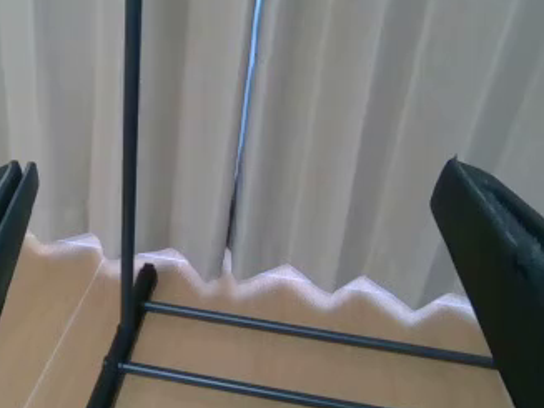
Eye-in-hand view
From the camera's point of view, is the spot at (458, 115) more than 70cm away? yes
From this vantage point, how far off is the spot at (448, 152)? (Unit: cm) 103.7
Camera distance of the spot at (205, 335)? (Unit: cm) 107.6
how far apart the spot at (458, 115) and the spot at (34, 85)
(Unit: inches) 31.1
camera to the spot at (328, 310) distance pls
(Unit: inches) 47.1
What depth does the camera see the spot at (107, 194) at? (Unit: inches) 44.7
